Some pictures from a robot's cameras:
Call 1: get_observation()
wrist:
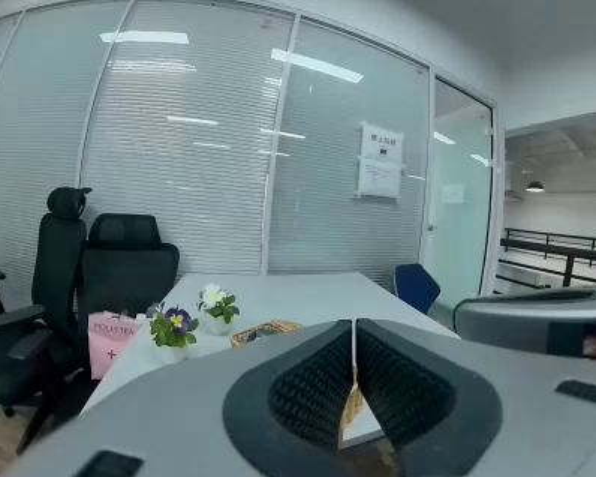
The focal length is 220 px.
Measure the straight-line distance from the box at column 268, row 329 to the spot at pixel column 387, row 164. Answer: approximately 4.1 feet
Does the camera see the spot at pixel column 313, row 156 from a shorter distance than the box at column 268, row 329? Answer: no
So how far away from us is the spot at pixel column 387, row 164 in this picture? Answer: approximately 4.5 feet
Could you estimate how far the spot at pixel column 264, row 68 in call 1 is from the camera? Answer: approximately 3.7 feet
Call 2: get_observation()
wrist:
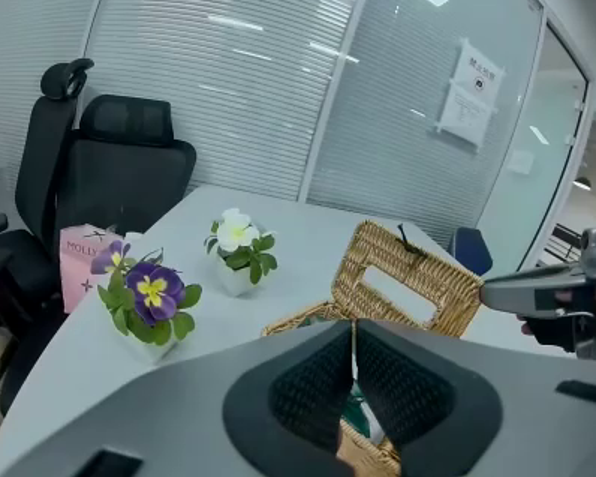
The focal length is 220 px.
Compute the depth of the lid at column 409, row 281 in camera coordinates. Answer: approximately 0.8 feet
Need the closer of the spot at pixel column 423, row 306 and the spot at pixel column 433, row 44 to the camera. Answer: the spot at pixel column 423, row 306
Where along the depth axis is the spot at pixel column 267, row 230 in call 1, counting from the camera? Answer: approximately 4.1 feet
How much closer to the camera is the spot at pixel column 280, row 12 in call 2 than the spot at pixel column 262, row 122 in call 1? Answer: 1.8 feet
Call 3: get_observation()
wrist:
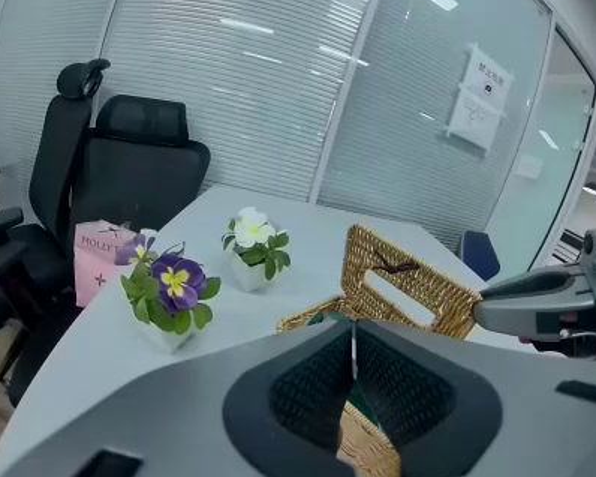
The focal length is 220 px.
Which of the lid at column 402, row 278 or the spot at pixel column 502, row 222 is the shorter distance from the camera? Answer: the lid at column 402, row 278
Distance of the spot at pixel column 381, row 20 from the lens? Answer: approximately 2.1 feet
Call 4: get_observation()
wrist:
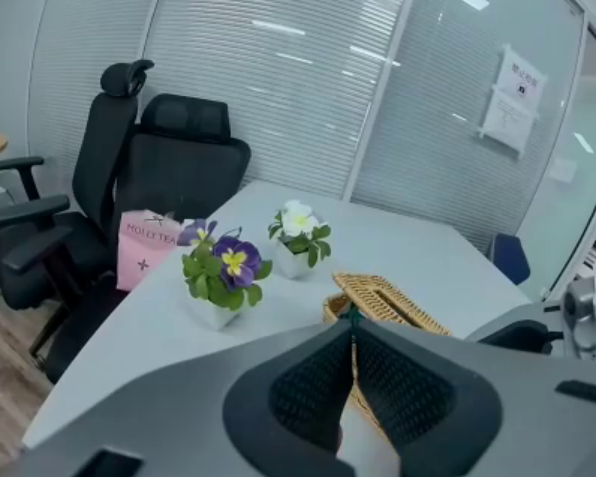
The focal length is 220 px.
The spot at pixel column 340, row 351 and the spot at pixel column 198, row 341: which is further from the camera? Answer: the spot at pixel column 198, row 341
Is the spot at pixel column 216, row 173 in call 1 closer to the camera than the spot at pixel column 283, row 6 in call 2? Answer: no
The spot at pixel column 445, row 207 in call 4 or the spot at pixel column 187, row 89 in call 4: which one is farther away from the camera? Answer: the spot at pixel column 445, row 207 in call 4
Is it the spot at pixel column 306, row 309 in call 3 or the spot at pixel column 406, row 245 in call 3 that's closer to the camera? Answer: the spot at pixel column 306, row 309 in call 3
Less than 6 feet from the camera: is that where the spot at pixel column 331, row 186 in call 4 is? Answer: yes
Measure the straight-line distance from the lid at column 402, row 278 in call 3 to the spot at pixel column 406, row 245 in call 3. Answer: approximately 2.1 feet
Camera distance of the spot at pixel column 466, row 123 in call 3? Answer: approximately 2.7 feet
